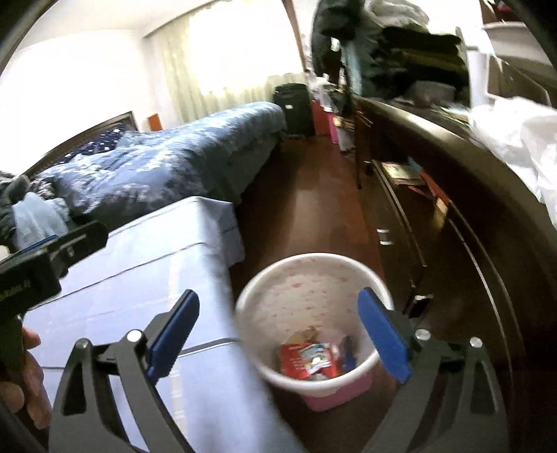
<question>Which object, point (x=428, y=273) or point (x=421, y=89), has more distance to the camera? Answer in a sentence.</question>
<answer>The more distant is point (x=421, y=89).</answer>
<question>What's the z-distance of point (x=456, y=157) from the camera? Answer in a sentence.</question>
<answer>I'd say 20.6 centimetres.</answer>
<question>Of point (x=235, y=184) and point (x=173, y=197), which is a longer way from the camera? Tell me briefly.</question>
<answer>point (x=235, y=184)</answer>
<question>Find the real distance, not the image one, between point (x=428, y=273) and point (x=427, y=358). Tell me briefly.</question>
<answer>Somewhere around 36.9 centimetres.</answer>
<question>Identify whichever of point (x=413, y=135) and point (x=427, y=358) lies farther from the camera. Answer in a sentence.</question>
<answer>Point (x=413, y=135) is deeper.</answer>
